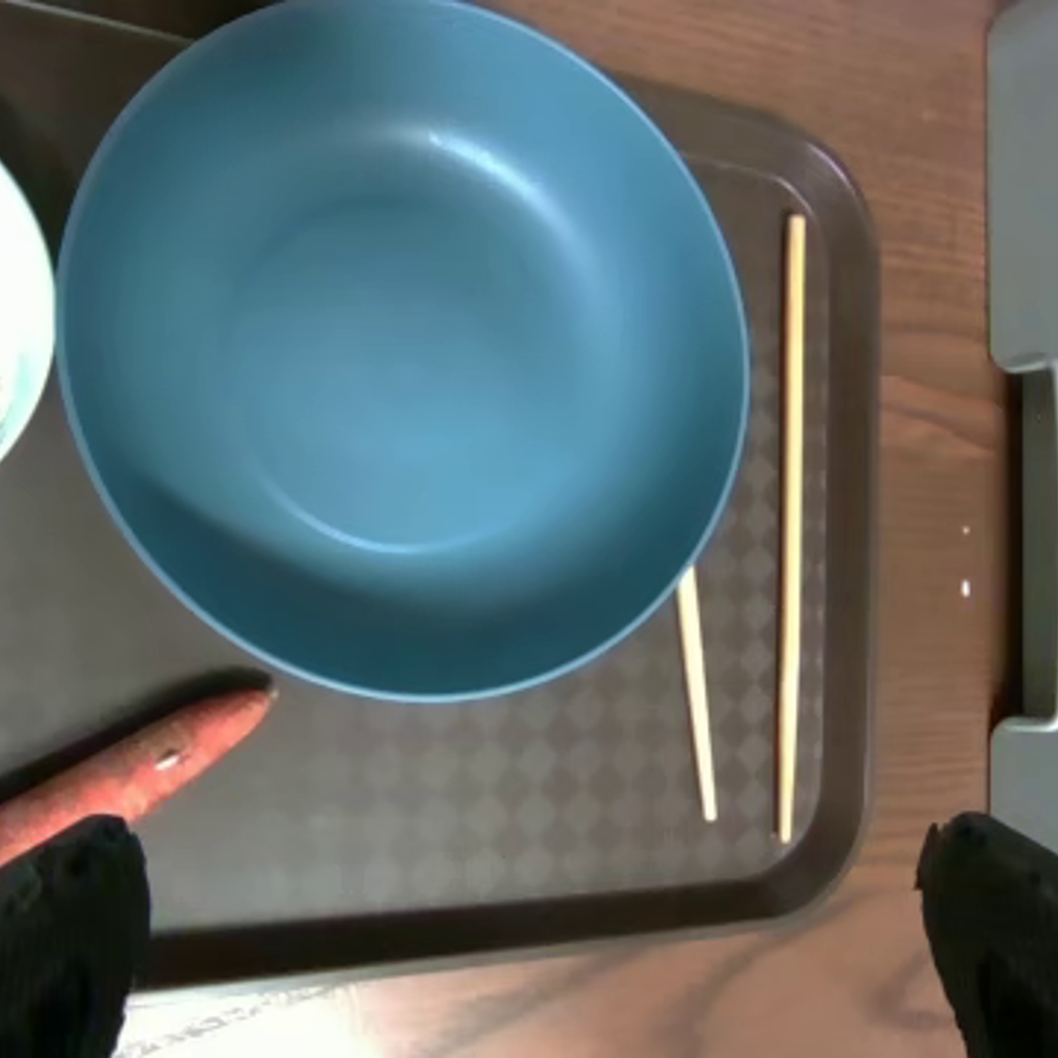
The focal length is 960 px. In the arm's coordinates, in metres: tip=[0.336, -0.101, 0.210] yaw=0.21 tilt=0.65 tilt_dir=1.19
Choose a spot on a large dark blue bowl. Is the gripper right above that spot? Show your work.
Large dark blue bowl: at (409, 371)
Where the gripper would land: (255, 689)
Offset right in the picture ≈ 0.047 m
Offset up in the picture ≈ 0.101 m
Picture right, in the arm's axes = (cos(yaw), sin(yaw)) = (cos(0.21), sin(0.21)) = (0.978, 0.208)
Picture up, in the arm's axes = (-sin(yaw), cos(yaw)) = (-0.208, 0.978)
Move = offset right × picture right + offset up × picture up = 0.047 × (0.978, 0.208) + 0.101 × (-0.208, 0.978) = (0.025, 0.109) m
New position = tip + move = (0.336, -0.101) + (0.025, 0.109) = (0.361, 0.008) m
Distance to move = √(0.025² + 0.109²) = 0.112 m
Lined up (within 0.02 m)? 0.112 ≥ 0.02, so no
